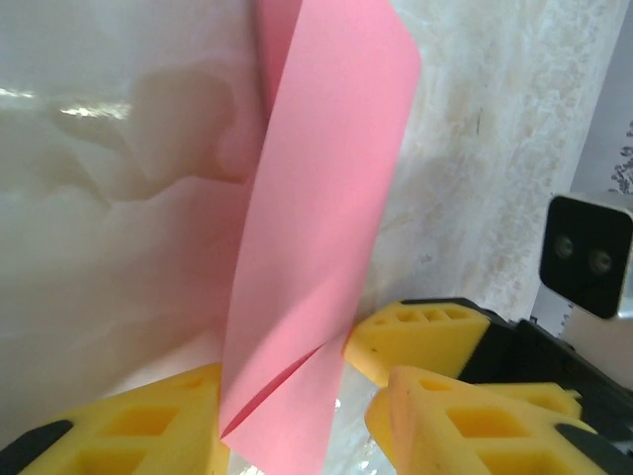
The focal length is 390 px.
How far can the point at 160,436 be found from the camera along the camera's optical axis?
0.060 meters

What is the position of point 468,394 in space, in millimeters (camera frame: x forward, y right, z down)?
(74, 30, 29)

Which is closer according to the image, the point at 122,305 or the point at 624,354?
the point at 122,305

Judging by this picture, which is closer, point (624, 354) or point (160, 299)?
point (160, 299)

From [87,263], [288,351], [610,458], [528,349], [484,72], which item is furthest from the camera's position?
[484,72]

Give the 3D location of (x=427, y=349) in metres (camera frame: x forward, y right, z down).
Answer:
(0.159, 0.048, 0.045)

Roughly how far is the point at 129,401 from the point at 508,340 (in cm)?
15.1

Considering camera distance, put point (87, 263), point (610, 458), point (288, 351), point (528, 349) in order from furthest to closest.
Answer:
point (528, 349)
point (288, 351)
point (87, 263)
point (610, 458)

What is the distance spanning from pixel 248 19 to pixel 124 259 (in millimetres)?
61

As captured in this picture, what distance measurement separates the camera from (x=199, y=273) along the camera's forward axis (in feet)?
0.330

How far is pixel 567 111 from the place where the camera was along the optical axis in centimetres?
37.2

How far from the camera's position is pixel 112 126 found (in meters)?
0.074

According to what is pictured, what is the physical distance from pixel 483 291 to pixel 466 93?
0.629 ft

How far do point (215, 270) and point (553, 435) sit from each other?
80 millimetres

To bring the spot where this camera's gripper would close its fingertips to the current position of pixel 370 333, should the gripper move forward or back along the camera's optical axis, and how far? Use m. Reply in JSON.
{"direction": "forward", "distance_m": 0.061}

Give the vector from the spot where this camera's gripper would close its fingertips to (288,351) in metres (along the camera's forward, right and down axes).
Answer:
(0.030, -0.008, 0.001)

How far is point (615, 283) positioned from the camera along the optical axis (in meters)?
0.130

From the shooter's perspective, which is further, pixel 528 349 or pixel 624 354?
pixel 528 349

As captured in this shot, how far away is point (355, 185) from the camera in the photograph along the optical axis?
0.433 feet

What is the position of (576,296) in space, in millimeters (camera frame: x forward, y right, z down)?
(147, 102, 21)

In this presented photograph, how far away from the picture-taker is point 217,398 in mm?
77

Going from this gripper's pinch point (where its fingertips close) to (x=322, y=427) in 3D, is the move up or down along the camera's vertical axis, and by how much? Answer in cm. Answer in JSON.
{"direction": "down", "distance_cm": 4.7}

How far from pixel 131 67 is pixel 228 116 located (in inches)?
0.98

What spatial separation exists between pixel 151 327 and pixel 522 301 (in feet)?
1.658

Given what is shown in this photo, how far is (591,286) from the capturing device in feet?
0.457

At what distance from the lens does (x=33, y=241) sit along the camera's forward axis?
2.76 inches

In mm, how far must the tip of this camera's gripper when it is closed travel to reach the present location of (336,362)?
72
